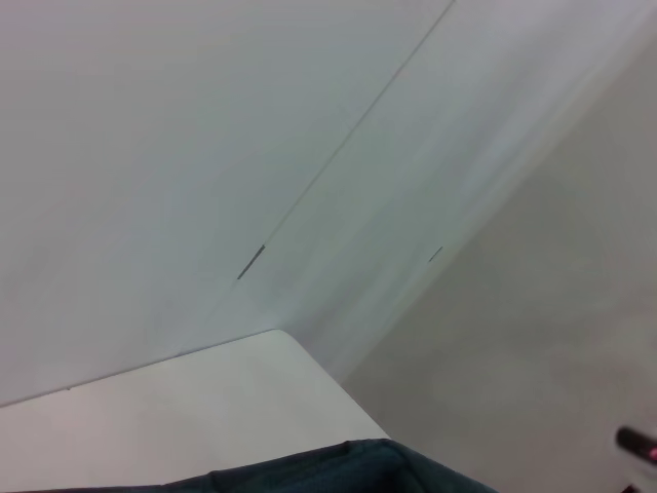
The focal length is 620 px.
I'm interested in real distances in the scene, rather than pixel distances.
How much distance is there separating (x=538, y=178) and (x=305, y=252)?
0.992m

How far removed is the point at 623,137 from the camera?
142.4 cm

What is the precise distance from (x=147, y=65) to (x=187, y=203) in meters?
0.133

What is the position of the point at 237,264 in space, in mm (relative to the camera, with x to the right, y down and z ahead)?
(-75, 14, 560)

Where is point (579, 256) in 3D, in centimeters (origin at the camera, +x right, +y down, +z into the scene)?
(60.4, 1.7, 147.8)

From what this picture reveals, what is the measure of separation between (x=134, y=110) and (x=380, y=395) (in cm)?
145.6

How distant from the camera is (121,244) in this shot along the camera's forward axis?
1.307ft

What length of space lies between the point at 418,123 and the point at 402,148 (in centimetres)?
3.1

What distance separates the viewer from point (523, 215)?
1510 millimetres

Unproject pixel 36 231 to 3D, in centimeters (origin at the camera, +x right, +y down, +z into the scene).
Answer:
(-14.9, -0.9, 33.0)

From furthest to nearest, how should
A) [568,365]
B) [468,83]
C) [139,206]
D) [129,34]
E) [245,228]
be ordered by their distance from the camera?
[568,365]
[468,83]
[245,228]
[139,206]
[129,34]

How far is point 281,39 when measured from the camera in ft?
1.183

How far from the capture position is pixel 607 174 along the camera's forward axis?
144.3 cm

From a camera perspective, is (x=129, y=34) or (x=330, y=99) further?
(x=330, y=99)

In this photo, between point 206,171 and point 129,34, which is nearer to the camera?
point 129,34

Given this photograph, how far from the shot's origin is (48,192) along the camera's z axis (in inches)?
12.37

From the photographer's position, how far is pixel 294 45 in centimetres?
37.4

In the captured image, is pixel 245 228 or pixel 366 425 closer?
pixel 245 228

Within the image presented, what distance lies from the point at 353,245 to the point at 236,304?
0.689 feet

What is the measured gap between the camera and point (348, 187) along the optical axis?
2.027 feet

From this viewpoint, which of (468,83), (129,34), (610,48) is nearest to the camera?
(129,34)

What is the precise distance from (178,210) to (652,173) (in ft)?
4.288

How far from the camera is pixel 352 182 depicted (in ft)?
2.026
